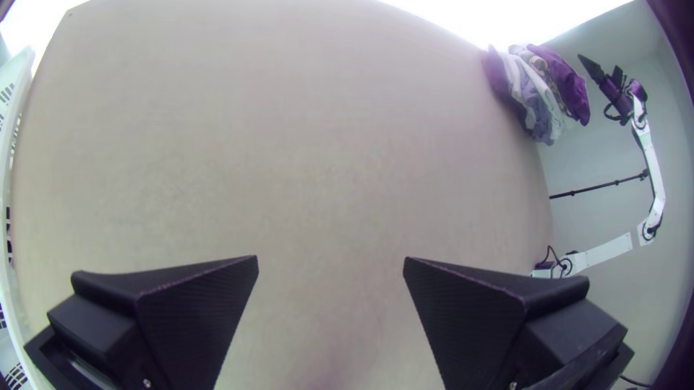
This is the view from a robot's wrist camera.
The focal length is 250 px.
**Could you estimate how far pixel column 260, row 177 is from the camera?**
9.1 inches

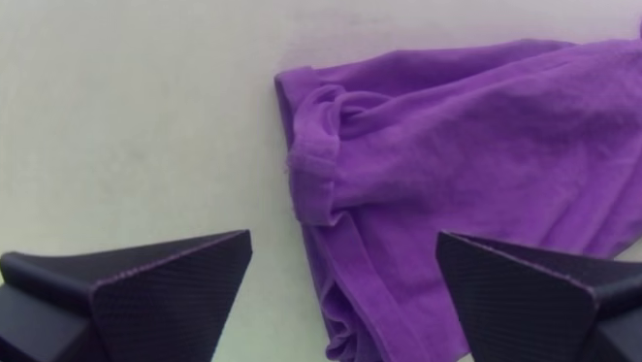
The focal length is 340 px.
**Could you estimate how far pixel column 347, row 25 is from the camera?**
6.4 inches

